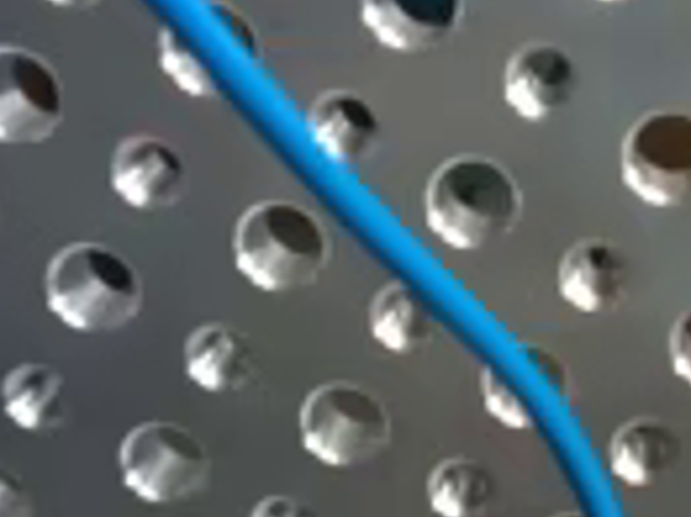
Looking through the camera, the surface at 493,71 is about 6 inches away.
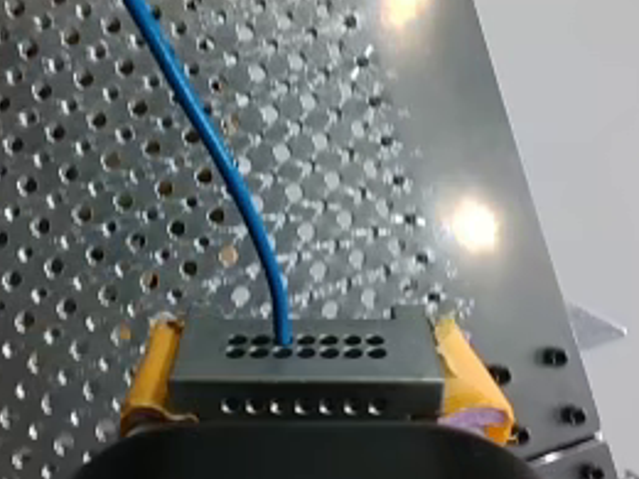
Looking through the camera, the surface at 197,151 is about 14 inches away.
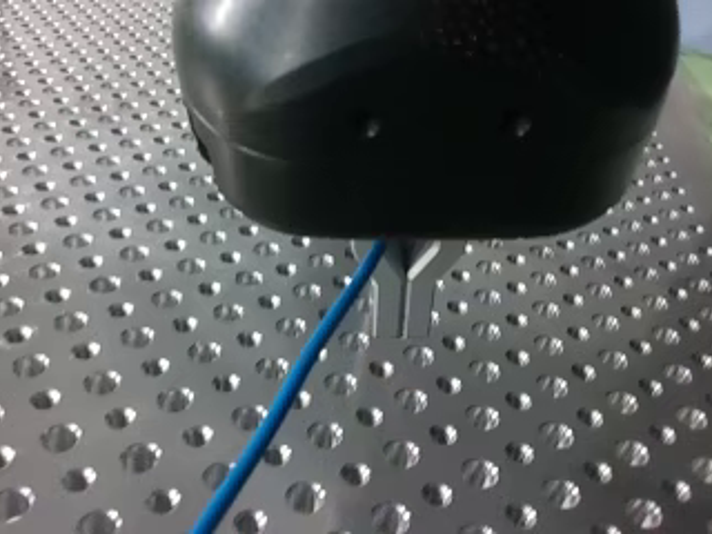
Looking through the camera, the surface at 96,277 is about 8 inches away.
